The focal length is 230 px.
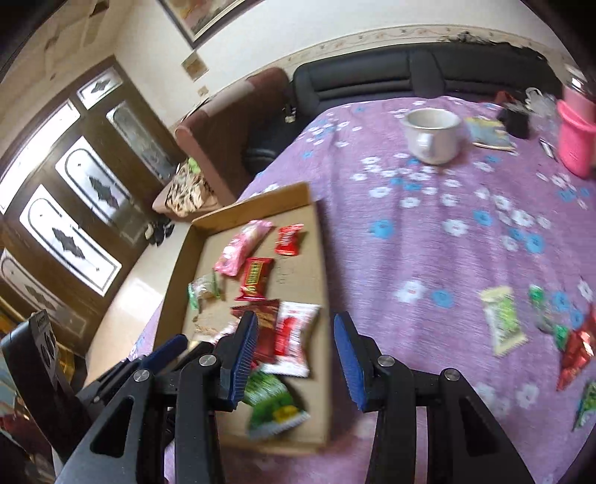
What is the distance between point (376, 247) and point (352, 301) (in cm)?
6.5

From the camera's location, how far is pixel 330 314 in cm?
21.1

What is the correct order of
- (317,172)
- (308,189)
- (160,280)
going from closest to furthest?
(308,189)
(317,172)
(160,280)

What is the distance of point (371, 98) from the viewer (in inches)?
41.44

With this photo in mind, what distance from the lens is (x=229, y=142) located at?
1216mm

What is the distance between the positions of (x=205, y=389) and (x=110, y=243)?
321.2 centimetres

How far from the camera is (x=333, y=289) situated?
0.23 metres

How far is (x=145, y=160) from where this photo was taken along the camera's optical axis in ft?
7.92

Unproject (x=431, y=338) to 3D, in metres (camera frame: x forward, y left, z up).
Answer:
(0.155, -0.113, -0.067)

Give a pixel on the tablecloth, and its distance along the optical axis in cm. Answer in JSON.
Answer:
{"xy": [427, 242], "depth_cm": 20.6}

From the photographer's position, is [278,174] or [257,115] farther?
[257,115]

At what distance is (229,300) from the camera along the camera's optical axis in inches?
10.54

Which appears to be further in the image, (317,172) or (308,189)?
(317,172)

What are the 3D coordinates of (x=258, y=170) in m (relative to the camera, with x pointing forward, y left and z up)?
(1.347, 0.226, 0.540)

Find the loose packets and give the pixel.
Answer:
[503,320]

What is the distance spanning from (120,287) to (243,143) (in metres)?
2.58

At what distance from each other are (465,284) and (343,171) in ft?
0.81

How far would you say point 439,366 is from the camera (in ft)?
0.46

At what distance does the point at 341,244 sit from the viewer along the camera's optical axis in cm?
25.5
